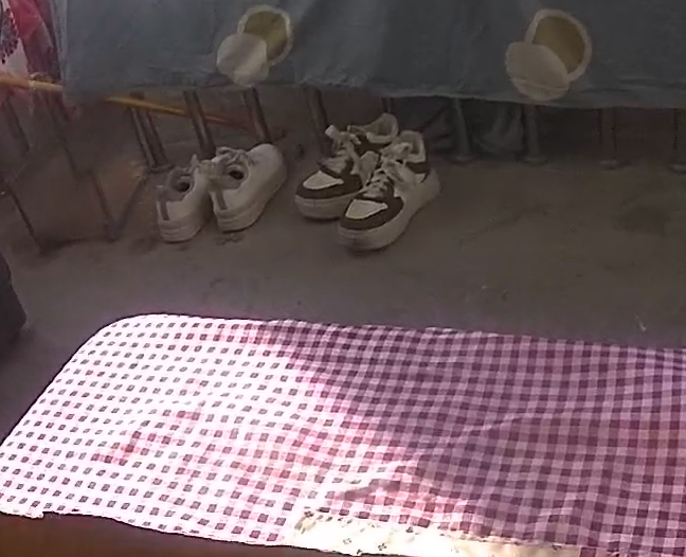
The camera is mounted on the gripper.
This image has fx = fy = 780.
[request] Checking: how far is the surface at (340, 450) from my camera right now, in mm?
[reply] Around 361 millimetres
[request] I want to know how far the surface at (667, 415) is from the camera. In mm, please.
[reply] Around 325 millimetres
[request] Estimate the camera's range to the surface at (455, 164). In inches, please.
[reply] Around 58.0 inches
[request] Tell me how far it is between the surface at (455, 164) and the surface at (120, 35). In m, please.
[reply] Around 0.713 metres
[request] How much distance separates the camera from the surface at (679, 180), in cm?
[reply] Around 130.2 centimetres
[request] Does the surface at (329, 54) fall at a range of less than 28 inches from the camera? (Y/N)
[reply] N
